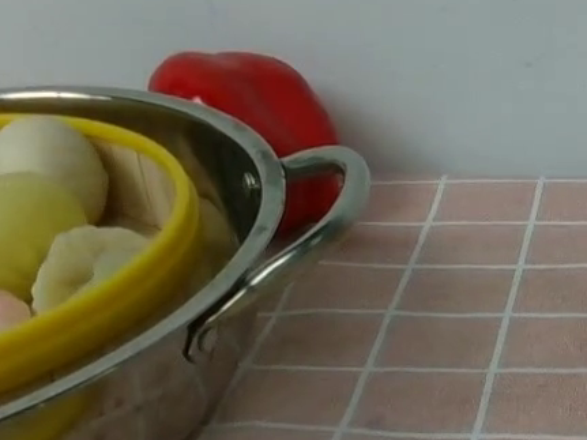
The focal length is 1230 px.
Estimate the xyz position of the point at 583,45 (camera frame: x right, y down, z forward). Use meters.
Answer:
(0.124, -0.076, 0.527)

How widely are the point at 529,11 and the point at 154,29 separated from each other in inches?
6.85

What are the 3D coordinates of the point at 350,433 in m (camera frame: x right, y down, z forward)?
(0.018, 0.069, 0.396)

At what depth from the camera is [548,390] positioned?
1.306 feet

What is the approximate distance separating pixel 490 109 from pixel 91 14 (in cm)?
18.8

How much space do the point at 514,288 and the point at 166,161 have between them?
0.138 metres

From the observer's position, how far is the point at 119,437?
1.142 feet

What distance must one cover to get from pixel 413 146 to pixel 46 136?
190 mm

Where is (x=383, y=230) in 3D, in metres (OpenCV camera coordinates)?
(0.038, 0.004, 0.523)

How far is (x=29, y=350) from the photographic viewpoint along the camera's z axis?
1.098ft

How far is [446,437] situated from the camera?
0.385 metres

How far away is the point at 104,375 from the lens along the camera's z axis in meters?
0.316

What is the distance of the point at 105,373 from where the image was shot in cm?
31.7

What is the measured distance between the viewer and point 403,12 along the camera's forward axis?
547 mm

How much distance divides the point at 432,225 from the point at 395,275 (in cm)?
4.5

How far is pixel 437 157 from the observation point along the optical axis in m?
0.578

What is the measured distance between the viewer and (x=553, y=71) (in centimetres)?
53.8

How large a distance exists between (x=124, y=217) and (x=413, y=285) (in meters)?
0.110
